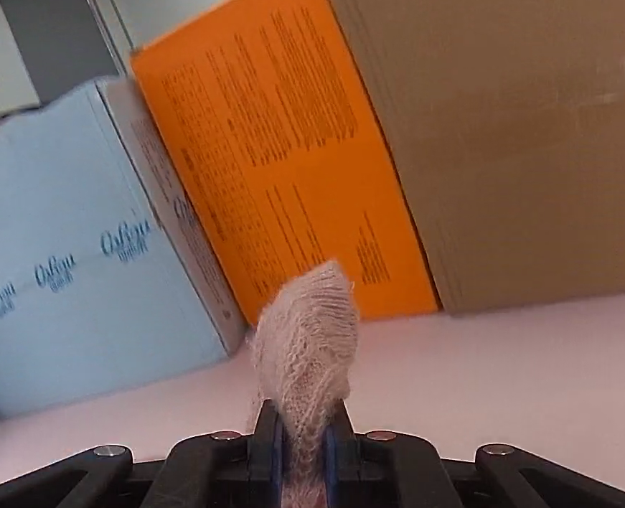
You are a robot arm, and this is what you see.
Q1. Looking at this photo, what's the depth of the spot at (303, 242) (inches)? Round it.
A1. In camera coordinates, the spot at (303, 242) has a depth of 18 inches.

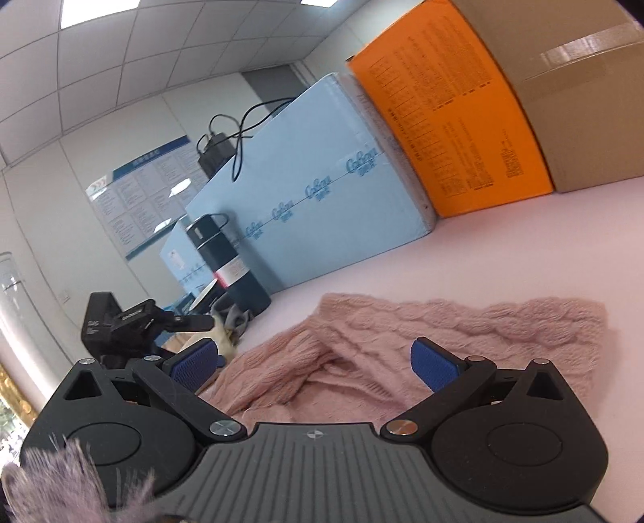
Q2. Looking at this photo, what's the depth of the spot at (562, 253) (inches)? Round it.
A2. In camera coordinates, the spot at (562, 253) has a depth of 8 inches.

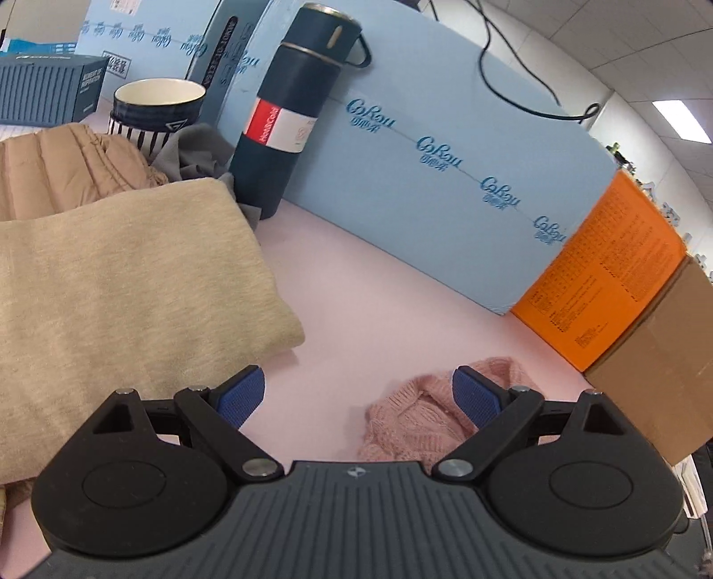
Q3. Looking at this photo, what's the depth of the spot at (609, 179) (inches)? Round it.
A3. In camera coordinates, the spot at (609, 179) has a depth of 13 inches.

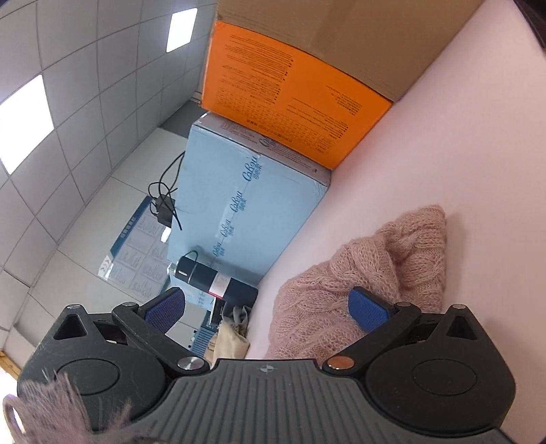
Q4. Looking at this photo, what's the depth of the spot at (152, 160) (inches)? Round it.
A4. In camera coordinates, the spot at (152, 160) has a depth of 127 inches.

